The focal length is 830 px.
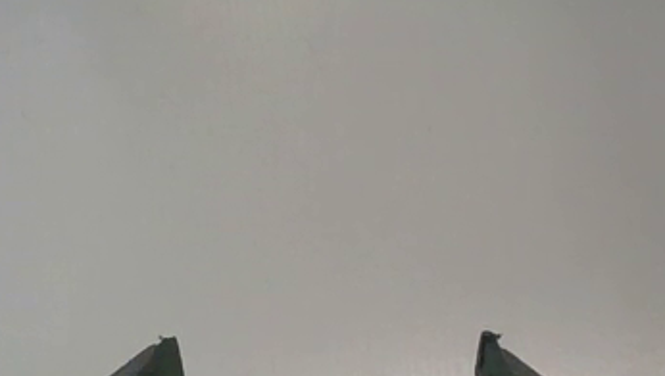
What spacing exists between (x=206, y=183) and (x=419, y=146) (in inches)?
4.10

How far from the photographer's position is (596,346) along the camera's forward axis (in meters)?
0.30

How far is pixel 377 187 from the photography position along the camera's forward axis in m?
0.33

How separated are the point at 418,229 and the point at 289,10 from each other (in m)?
0.10

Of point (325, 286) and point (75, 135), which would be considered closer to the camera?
point (325, 286)

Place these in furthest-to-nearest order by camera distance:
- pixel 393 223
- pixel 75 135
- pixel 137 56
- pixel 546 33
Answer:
pixel 75 135 > pixel 137 56 > pixel 393 223 > pixel 546 33

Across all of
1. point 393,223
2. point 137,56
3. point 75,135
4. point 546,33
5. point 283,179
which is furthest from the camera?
point 75,135

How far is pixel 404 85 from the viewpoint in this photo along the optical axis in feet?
1.05

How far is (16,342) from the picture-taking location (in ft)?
1.48

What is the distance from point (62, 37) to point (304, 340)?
18.6cm

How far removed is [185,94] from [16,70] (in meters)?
0.11

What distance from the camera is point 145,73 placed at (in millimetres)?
381

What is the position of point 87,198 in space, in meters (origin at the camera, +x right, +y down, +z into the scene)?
(-0.120, 0.006, 0.408)

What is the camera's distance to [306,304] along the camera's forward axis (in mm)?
354

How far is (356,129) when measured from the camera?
33.2cm

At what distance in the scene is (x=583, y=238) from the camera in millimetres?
294

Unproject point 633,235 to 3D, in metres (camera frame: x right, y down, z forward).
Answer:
(0.104, 0.017, 0.285)

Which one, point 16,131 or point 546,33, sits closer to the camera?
point 546,33

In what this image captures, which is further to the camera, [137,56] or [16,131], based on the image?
[16,131]

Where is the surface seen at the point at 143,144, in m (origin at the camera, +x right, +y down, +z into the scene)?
(-0.087, -0.019, 0.386)

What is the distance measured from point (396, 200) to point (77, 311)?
19.3 centimetres

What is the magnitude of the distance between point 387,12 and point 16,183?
22.6cm

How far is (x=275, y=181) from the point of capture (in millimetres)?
354
